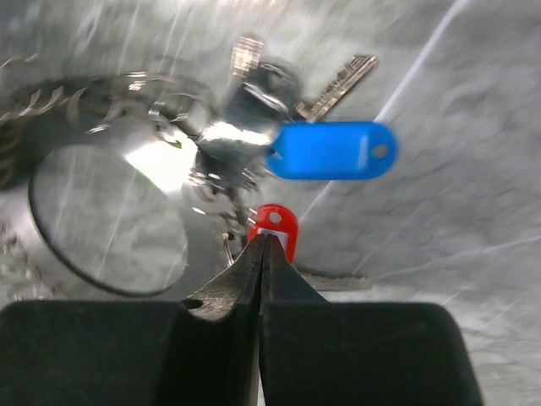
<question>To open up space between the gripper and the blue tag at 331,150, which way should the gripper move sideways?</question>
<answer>left</answer>
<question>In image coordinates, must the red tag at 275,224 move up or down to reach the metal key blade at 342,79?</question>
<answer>up</answer>
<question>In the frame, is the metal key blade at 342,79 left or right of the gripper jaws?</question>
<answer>right</answer>
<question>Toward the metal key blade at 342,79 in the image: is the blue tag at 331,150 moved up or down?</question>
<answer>up</answer>
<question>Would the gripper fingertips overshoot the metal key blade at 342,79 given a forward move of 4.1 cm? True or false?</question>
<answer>true</answer>
